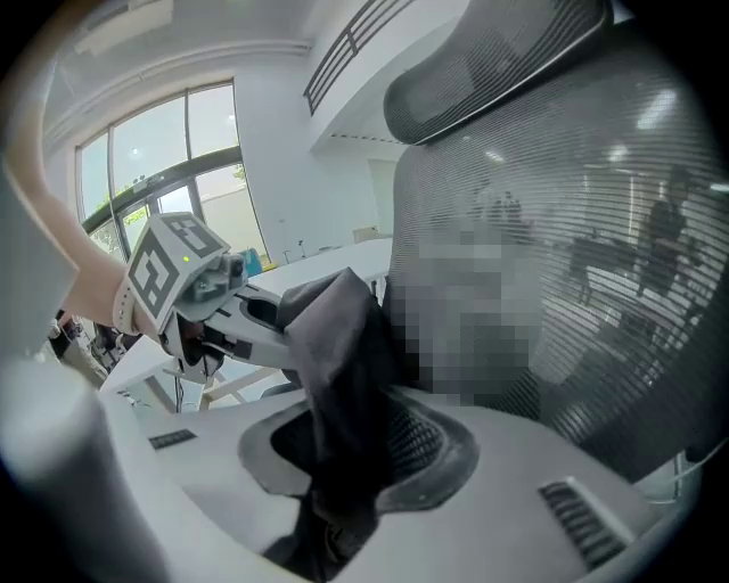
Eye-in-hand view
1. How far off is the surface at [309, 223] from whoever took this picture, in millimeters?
2923 millimeters
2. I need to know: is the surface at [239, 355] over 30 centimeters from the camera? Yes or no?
no
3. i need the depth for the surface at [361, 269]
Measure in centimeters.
46.6 centimeters
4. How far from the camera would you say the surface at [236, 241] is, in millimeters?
2543 millimeters
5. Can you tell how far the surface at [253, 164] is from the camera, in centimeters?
211.0 centimeters
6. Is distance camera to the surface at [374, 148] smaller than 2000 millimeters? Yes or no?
no
